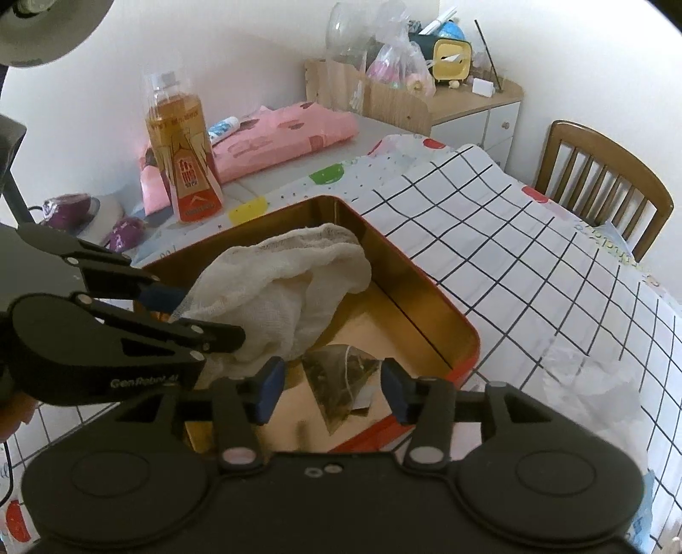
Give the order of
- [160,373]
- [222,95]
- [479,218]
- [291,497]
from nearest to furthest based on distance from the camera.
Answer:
[291,497]
[160,373]
[479,218]
[222,95]

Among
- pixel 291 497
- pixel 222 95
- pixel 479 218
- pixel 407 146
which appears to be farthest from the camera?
pixel 222 95

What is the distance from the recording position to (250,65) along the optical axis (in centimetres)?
53.2

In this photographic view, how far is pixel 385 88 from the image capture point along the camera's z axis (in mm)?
498

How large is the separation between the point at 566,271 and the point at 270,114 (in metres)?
0.572

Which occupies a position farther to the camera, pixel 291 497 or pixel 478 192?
pixel 478 192

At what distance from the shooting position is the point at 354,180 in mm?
393

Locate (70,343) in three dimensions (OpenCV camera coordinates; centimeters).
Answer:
(-8.9, 1.7, 7.8)

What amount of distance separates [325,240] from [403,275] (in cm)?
5.9

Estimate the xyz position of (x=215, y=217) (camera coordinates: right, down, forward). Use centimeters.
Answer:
(-14.1, -8.8, 35.1)

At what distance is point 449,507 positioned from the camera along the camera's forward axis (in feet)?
0.138

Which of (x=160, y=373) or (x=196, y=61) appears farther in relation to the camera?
(x=196, y=61)

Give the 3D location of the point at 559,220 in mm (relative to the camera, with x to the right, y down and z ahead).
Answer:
(298, -94, 338)

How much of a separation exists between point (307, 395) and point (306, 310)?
0.059 metres

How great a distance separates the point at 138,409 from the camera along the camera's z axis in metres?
0.072

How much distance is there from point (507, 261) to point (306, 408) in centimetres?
24.1

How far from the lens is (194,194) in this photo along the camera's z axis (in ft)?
1.061

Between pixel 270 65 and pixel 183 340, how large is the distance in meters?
0.677

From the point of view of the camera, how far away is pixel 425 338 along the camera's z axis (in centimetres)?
23.0

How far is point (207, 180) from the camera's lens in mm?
322

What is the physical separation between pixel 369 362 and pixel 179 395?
0.152m

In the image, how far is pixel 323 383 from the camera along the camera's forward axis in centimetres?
20.1

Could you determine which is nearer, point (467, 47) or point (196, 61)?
point (196, 61)
